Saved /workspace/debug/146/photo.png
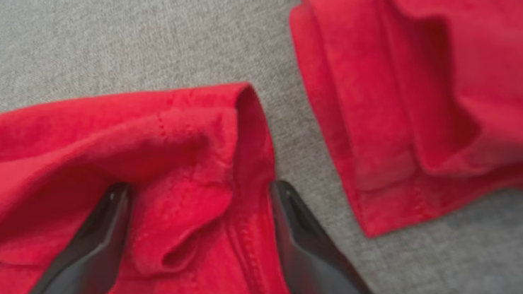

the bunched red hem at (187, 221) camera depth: 90 mm
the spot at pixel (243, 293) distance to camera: 85 mm
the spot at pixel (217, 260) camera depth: 89 mm
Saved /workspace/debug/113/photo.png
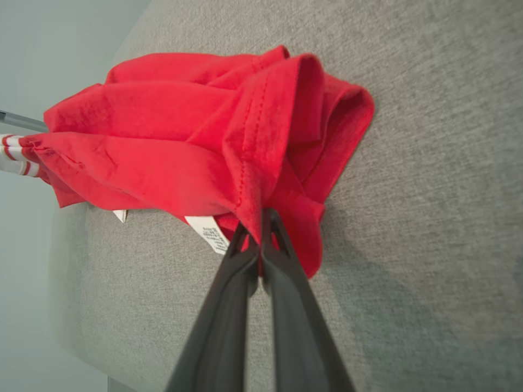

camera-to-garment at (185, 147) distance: 145 mm
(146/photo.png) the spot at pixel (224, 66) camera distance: 117 mm
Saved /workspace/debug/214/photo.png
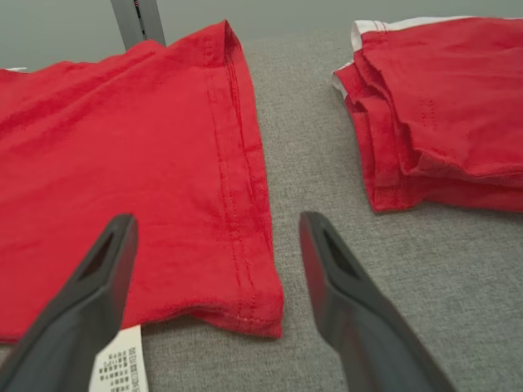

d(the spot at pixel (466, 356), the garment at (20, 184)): 241 mm
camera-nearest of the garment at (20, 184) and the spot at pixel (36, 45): the garment at (20, 184)
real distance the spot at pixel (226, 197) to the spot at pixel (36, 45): 568 mm
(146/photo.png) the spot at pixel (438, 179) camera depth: 78 mm
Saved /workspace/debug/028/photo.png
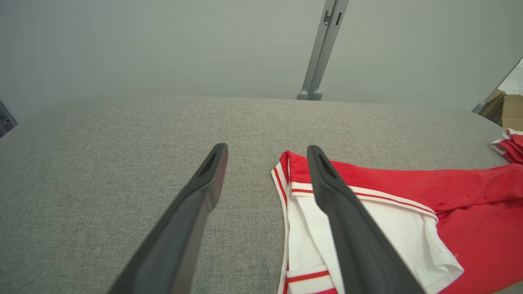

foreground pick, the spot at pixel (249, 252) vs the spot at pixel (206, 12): the spot at pixel (249, 252)
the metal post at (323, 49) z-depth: 544 mm
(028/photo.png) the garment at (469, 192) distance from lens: 233 mm
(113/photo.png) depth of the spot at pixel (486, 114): 85 mm
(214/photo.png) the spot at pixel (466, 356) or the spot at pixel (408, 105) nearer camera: the spot at pixel (466, 356)
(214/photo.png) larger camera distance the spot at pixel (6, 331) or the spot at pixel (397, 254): the spot at pixel (397, 254)
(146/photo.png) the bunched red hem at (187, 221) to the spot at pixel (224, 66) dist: 55 mm
